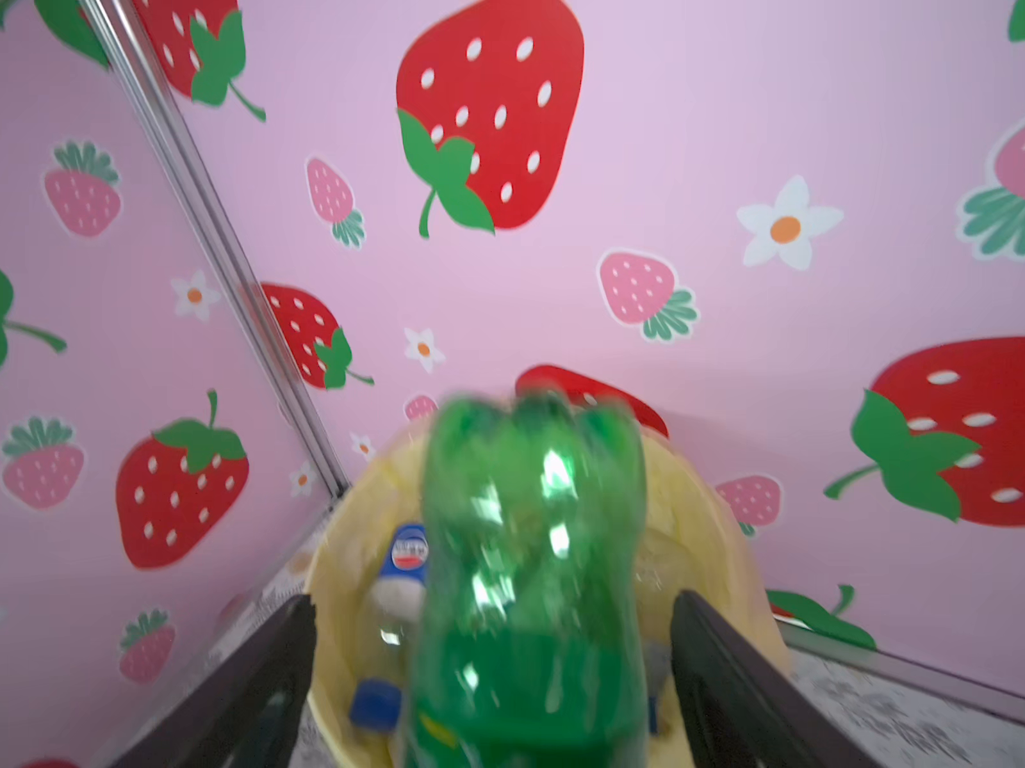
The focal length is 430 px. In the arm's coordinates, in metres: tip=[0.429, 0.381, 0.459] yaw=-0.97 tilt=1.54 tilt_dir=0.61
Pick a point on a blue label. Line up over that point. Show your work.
Blue label: at (407, 552)
Where the gripper would land: (495, 645)
Gap right in the picture ≈ -0.087 m
Gap up in the picture ≈ 0.154 m
Picture right, in the arm's axes = (cos(yaw), sin(yaw)) = (cos(-0.97), sin(-0.97)) = (0.565, -0.825)
Picture up, in the arm's axes = (-sin(yaw), cos(yaw)) = (0.825, 0.565)
Move = gap right × picture right + gap up × picture up = -0.087 × (0.565, -0.825) + 0.154 × (0.825, 0.565) = (0.078, 0.159) m
New position = tip + move = (0.429, 0.381) + (0.078, 0.159) = (0.507, 0.540) m
Distance to move = √(0.078² + 0.159²) = 0.177 m
Lined up before the move (within 0.02 m)? 0.177 ≥ 0.02, so no
